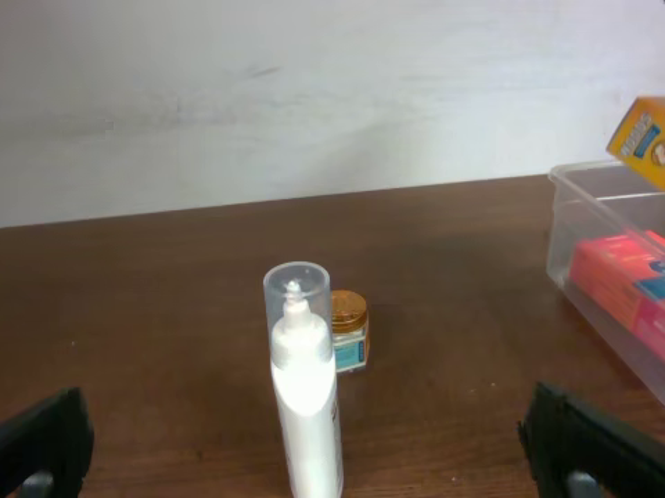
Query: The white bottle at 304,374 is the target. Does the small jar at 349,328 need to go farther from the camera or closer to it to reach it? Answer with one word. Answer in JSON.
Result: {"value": "closer"}
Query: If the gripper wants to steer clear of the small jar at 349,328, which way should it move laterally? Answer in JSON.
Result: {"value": "left"}
